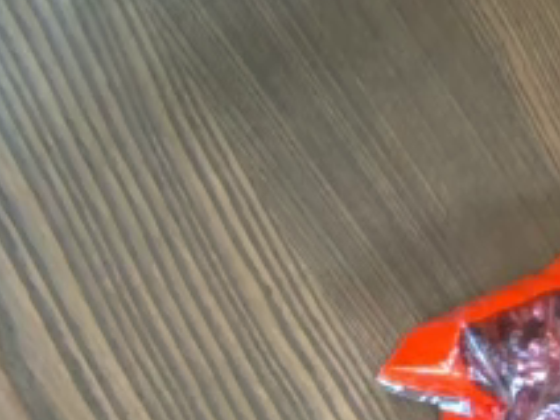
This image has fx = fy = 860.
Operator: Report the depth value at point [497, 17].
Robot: The camera's distance to point [497, 17] comes out to 368 millimeters.
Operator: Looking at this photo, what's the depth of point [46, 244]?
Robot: Along the camera's viewing axis, point [46, 244] is 345 millimeters out.
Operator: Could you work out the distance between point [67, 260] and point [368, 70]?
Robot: The direct distance between point [67, 260] and point [368, 70] works out to 146 millimeters.
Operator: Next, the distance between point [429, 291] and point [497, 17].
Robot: The distance separating point [429, 291] and point [497, 17] is roughly 124 millimeters.
